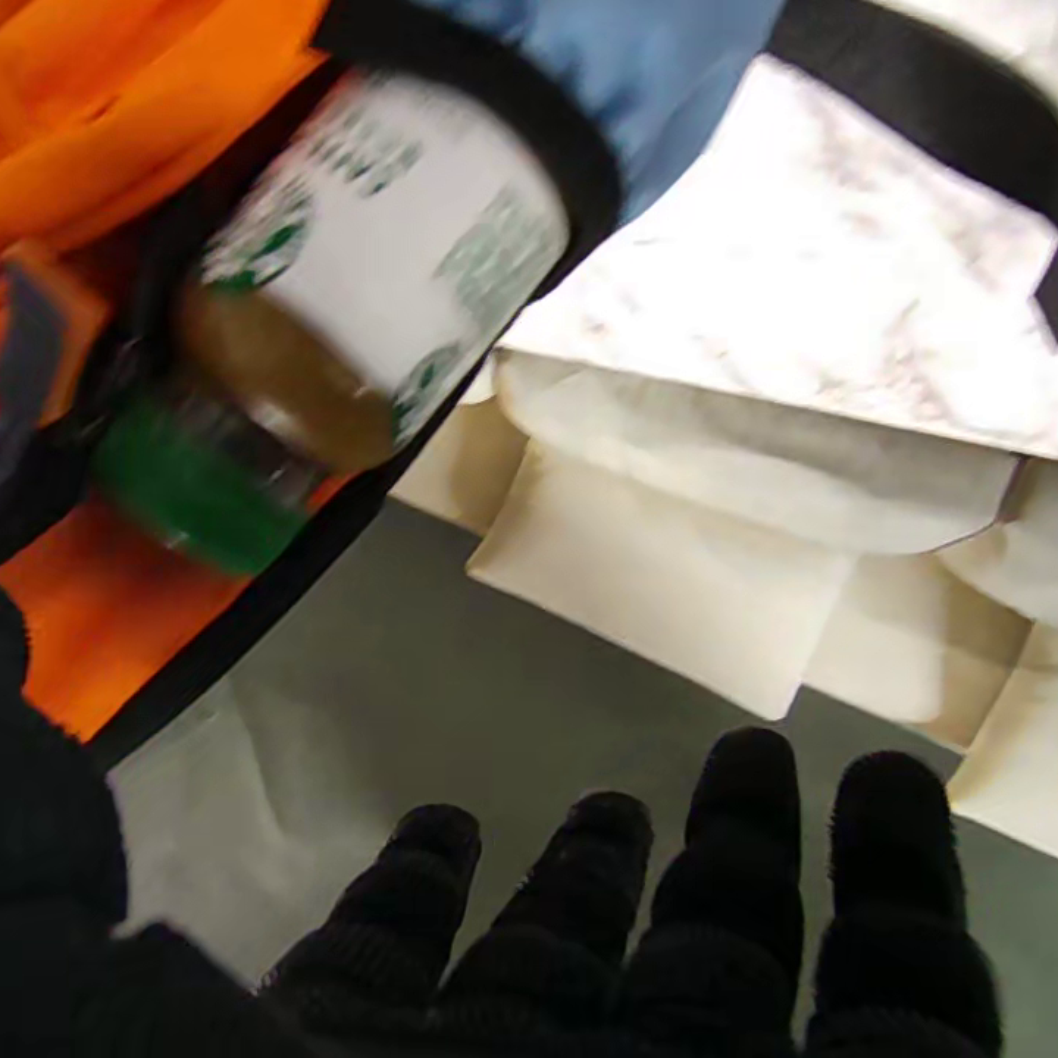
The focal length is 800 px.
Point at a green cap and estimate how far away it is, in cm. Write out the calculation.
Pixel: (181, 490)
Edges: (107, 431), (274, 557)
Size in pixels = √((274 - 107)² + (557 - 431)²) = 209 px
Actual size ≈ 3.6 cm
Distance from the camera = focal length · actual size / size in pixels = 800 · 3.6 / 209 = 13.8 cm
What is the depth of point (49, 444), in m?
0.133
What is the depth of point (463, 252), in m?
0.139
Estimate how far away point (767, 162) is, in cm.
28.1
